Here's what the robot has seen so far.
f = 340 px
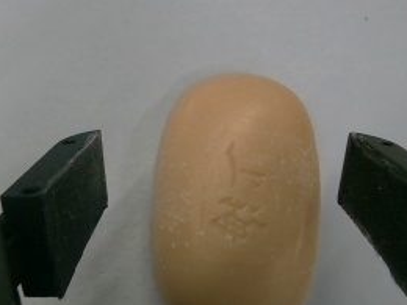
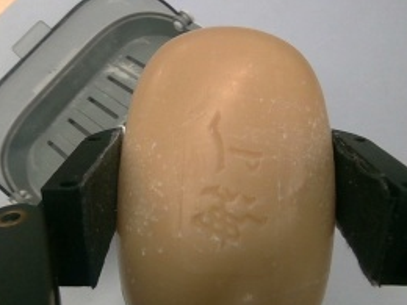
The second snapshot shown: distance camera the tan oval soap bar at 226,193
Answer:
Estimated at 8.1 centimetres.
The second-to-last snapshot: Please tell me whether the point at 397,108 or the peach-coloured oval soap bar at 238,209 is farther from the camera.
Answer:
the point at 397,108
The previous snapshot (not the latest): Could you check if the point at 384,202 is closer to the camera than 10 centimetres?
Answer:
yep
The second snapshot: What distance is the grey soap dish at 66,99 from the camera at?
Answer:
About 19.1 centimetres from the camera.
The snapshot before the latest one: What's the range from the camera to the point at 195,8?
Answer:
It's 15.6 centimetres away.
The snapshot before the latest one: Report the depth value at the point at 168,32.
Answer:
15.3 centimetres.
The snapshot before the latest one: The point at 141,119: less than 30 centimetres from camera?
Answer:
yep
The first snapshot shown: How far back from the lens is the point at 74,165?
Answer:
Roughly 8.4 centimetres.
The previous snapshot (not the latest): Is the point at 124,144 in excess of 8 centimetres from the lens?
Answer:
yep
